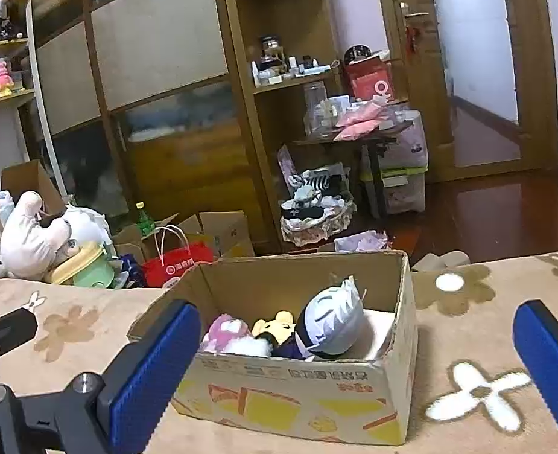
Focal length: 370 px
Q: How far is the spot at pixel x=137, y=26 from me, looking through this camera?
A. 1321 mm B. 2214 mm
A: A
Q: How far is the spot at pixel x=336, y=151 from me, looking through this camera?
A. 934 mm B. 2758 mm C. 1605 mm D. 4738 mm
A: C
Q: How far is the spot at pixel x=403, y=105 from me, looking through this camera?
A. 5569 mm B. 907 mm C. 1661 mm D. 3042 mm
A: C
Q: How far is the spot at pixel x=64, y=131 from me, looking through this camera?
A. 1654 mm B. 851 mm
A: A
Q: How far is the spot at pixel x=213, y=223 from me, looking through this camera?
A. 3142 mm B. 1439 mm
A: B
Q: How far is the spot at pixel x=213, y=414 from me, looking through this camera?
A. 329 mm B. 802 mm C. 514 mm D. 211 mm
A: A
